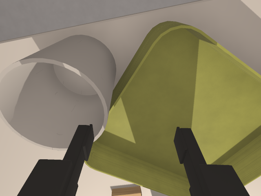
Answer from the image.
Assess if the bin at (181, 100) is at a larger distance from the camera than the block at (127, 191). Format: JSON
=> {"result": false}
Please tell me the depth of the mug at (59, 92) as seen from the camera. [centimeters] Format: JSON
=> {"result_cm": 21.9}
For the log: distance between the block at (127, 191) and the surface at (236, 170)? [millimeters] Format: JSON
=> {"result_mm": 235}
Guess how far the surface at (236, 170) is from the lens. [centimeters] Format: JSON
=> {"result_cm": 30.1}
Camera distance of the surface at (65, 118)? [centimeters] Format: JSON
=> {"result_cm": 19.1}
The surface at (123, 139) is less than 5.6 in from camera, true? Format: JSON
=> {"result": false}
